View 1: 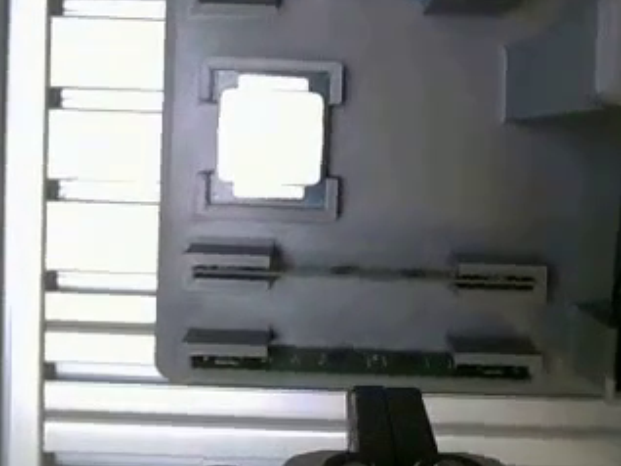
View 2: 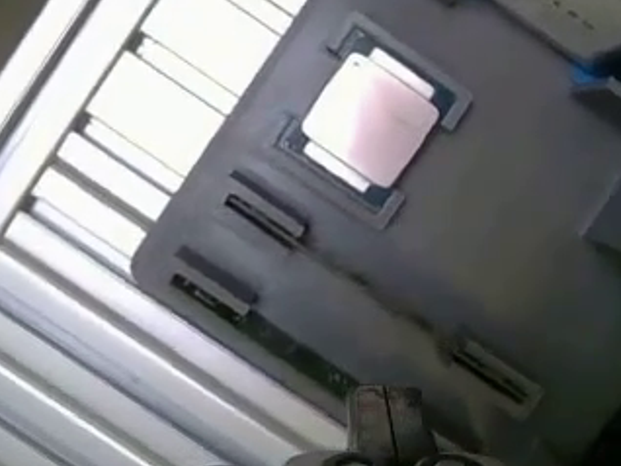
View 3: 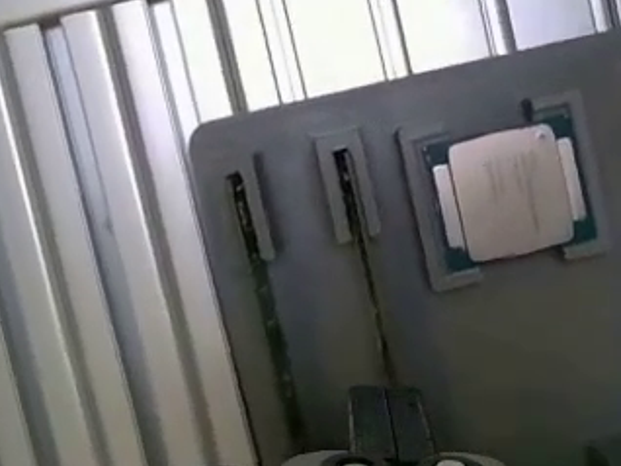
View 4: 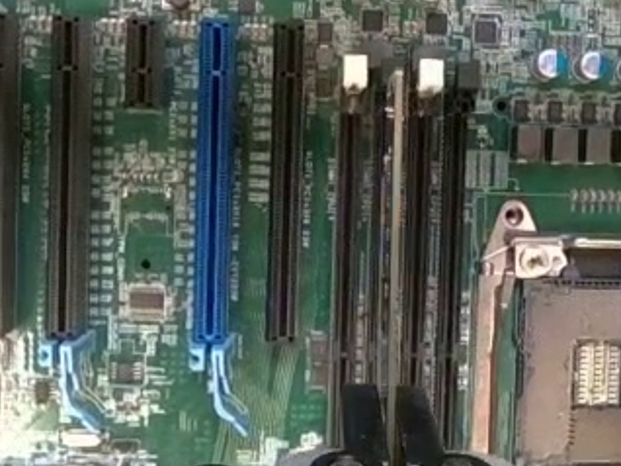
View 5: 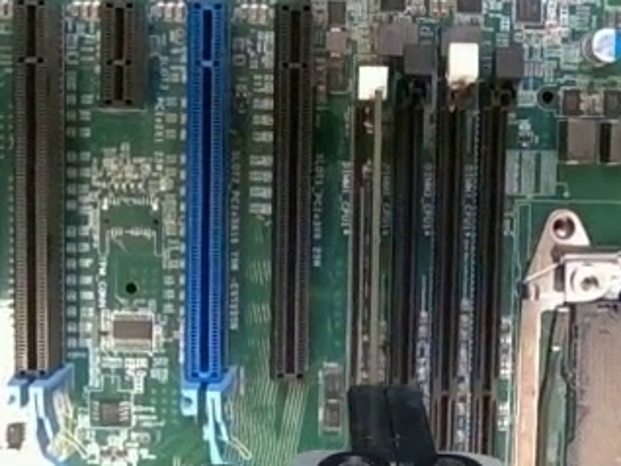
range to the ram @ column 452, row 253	19.0 centimeters
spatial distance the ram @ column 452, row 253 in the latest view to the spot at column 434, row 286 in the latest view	0.9 centimeters
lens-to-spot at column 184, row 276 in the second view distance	29.0 centimeters
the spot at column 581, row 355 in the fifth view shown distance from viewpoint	19.3 centimeters
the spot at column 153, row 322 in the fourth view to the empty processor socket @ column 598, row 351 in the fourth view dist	13.2 centimeters
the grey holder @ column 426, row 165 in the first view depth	32.2 centimeters
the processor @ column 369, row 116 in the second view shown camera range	29.0 centimeters
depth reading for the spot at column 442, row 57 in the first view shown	31.7 centimeters
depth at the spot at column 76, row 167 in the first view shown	33.4 centimeters
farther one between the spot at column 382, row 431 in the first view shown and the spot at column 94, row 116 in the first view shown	the spot at column 94, row 116 in the first view shown
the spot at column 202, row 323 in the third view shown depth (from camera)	29.0 centimeters
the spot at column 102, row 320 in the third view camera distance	29.1 centimeters
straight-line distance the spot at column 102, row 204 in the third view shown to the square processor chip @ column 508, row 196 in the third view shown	14.8 centimeters
